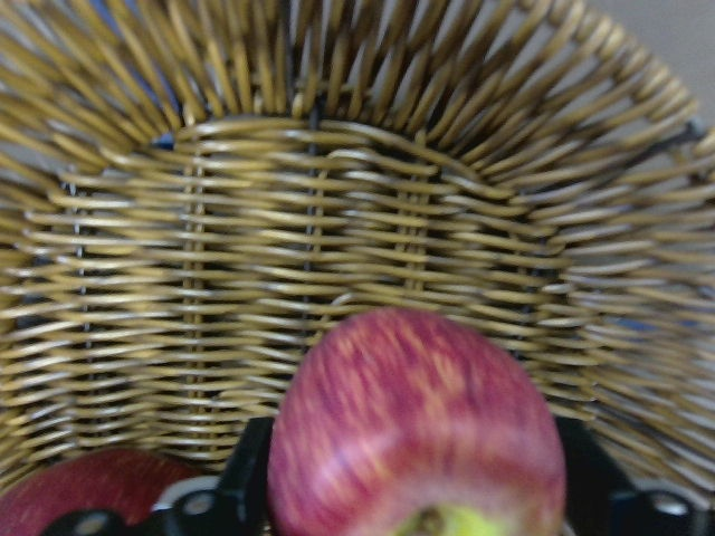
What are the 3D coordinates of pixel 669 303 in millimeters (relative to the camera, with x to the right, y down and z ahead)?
(85, 10, 146)

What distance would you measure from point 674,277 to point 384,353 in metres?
0.087

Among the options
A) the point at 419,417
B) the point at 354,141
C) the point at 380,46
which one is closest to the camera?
the point at 419,417

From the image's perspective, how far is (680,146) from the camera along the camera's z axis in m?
0.114

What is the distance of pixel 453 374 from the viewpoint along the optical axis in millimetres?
104

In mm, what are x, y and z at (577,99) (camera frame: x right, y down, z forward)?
(48, -39, 119)

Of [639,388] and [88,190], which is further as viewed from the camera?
[639,388]

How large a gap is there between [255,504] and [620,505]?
73 mm

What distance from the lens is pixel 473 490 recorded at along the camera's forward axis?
9.6 centimetres

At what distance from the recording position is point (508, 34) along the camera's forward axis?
0.107 meters

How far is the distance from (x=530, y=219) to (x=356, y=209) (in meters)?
0.051

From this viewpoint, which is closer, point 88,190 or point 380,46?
point 380,46

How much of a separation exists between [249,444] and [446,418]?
0.049 meters

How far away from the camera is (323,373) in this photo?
11.1cm

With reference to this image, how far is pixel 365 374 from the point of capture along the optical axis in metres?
0.105

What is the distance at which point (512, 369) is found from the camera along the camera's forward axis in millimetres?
112

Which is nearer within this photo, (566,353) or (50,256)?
(50,256)

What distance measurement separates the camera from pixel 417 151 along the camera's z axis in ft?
0.467

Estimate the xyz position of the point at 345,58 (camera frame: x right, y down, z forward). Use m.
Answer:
(-0.005, -0.049, 0.123)

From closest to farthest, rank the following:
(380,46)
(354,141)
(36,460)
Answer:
1. (380,46)
2. (354,141)
3. (36,460)

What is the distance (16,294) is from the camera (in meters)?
0.148

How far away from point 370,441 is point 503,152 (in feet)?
0.278

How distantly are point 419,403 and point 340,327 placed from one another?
31 millimetres
